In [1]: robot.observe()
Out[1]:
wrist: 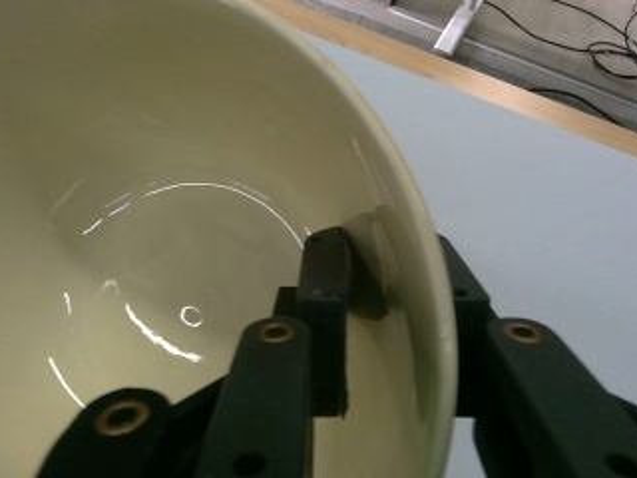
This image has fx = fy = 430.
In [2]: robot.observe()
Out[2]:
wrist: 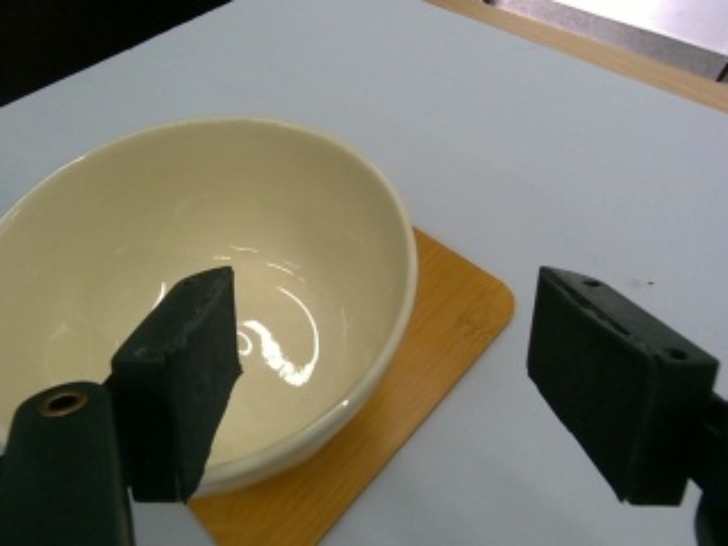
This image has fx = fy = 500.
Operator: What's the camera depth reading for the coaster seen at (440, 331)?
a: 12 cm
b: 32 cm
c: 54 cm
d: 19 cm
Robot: d
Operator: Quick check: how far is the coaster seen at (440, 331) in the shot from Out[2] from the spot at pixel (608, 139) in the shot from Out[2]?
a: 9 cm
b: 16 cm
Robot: b
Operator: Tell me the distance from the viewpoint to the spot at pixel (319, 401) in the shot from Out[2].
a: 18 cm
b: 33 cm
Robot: a
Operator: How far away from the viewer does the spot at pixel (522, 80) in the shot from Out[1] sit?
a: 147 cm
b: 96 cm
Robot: a
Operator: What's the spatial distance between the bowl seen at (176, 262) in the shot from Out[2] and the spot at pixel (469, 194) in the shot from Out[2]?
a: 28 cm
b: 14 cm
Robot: b
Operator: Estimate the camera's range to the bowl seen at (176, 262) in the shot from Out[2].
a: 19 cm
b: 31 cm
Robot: a
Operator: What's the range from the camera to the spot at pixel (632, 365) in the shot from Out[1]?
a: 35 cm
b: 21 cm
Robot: b
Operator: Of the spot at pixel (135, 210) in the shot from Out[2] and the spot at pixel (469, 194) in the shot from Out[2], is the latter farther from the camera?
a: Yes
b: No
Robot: a
